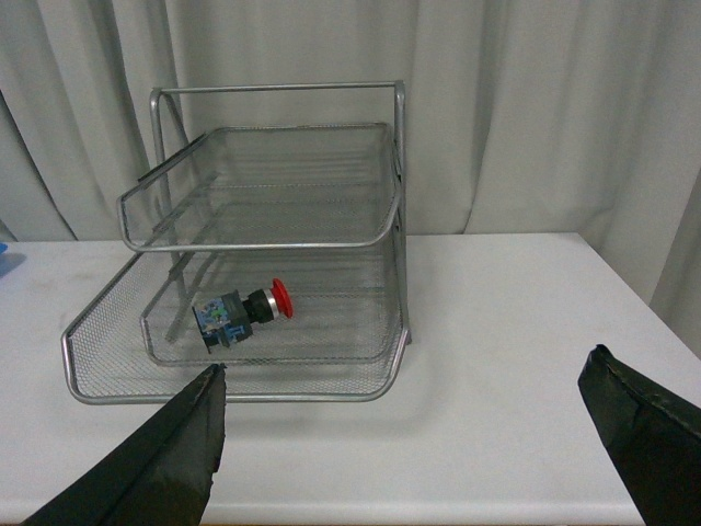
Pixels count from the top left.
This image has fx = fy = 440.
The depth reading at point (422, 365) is 46.8 centimetres.
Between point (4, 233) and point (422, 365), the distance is 76.0 centimetres.
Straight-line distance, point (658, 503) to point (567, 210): 68.6 centimetres.
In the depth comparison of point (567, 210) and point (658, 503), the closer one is point (658, 503).
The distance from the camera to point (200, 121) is 62.4 centimetres.
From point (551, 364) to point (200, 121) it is 55.6 centimetres.
